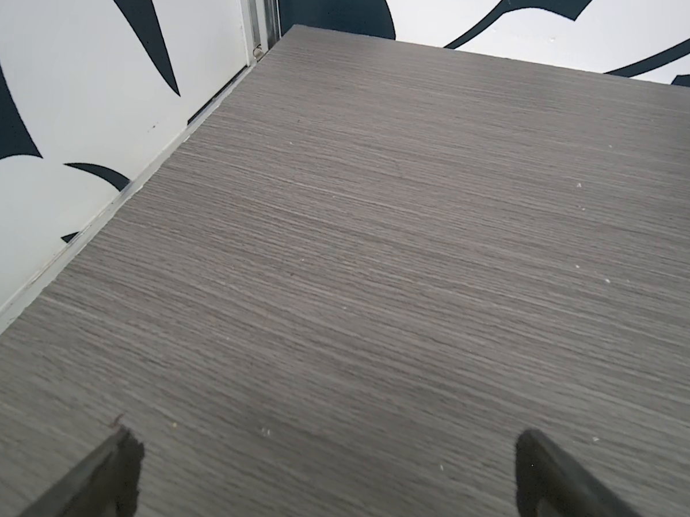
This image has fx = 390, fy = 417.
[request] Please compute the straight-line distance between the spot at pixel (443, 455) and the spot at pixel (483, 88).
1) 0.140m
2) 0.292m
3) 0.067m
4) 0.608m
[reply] 2
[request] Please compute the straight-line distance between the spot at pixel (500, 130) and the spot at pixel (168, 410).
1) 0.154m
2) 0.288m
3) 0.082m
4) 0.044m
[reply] 2
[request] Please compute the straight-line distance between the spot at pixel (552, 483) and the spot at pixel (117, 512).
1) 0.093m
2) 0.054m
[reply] 1
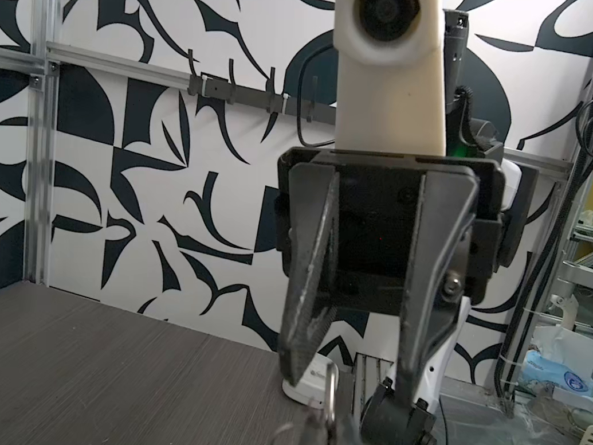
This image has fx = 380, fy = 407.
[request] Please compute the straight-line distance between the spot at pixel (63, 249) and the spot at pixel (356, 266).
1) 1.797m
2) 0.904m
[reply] 2
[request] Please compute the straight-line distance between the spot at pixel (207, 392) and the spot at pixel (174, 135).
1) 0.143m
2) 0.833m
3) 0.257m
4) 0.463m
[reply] 4
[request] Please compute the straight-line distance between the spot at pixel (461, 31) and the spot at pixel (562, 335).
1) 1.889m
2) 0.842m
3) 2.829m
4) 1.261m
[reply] 2
